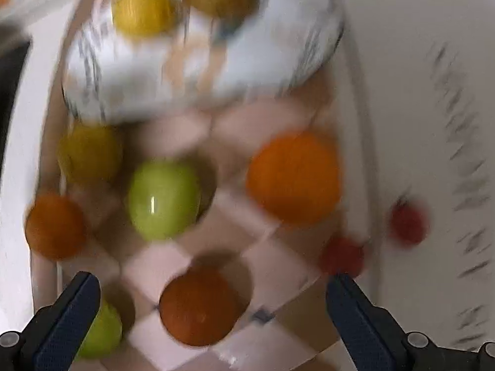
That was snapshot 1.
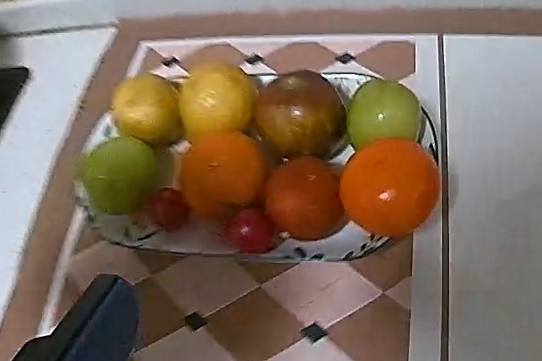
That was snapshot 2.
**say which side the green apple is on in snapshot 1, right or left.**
left

